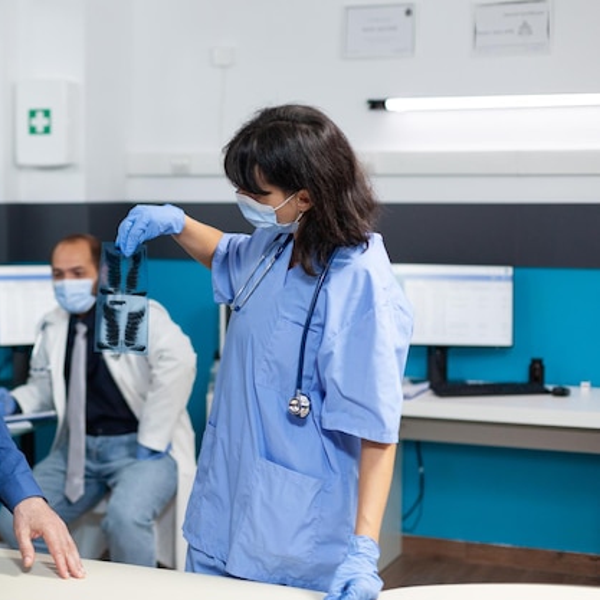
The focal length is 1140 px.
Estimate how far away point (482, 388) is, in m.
3.795
